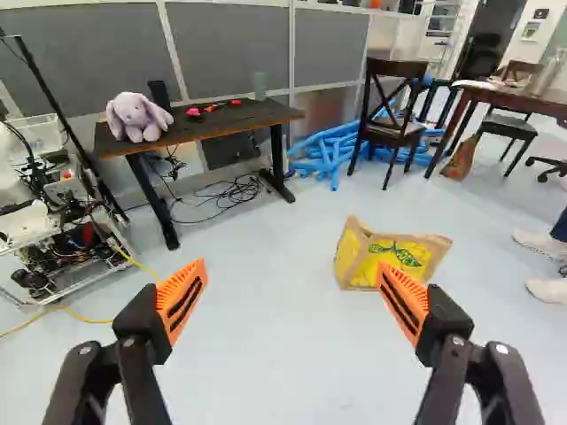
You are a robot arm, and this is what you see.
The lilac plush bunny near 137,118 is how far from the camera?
The depth is 88.8 cm.
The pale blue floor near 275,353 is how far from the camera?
The depth is 88.5 cm.
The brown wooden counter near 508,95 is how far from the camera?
The depth is 126.6 cm.
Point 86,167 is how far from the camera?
The depth is 103.8 cm.
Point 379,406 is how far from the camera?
The depth is 75.6 cm.
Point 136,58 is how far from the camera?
The depth is 122.5 cm.
